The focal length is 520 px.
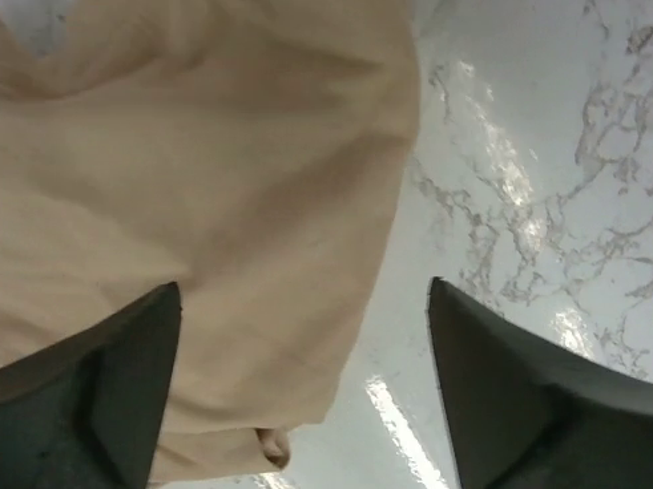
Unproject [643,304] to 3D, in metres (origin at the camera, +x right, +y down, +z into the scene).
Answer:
(0.155, 0.030, 0.260)

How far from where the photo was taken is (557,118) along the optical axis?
0.221m

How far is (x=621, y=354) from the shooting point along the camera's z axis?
0.896ft

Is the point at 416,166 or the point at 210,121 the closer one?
the point at 210,121

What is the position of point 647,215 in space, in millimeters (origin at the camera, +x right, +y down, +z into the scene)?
(145, -13, 240)

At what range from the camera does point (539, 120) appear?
0.221 meters

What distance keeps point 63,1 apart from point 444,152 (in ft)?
0.558

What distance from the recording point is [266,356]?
0.235 m

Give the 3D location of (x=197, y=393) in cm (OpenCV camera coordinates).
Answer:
(-5.8, 6.7, 23.3)

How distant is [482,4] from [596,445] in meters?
0.183

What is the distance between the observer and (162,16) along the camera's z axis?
0.672ft

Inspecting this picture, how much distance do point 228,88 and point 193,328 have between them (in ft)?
0.333

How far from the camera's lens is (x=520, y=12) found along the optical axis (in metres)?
0.203

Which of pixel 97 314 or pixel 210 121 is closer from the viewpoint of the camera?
pixel 210 121

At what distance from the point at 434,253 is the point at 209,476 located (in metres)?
0.180

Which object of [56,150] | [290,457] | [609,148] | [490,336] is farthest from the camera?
[290,457]

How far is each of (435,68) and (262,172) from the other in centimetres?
8.2

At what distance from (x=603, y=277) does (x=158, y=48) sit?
0.227 metres

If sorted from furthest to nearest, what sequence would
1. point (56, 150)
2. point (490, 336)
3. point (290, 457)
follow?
point (290, 457) > point (56, 150) > point (490, 336)

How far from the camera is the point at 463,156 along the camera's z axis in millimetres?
229

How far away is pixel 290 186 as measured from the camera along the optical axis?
21.1cm

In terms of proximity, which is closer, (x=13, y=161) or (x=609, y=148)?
(x=13, y=161)

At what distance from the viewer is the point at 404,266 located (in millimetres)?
253
